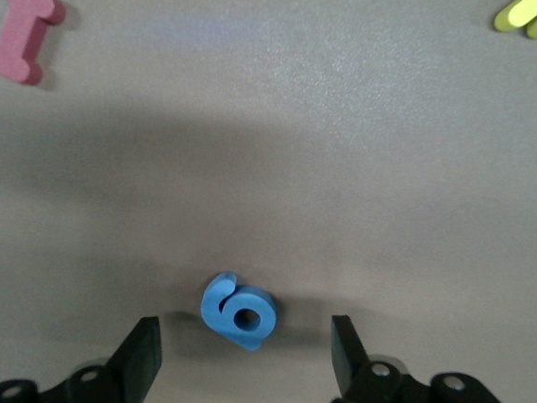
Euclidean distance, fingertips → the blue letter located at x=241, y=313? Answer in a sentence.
The blue letter located at x=241, y=313 sits 1.4 cm from the gripper's fingertips.
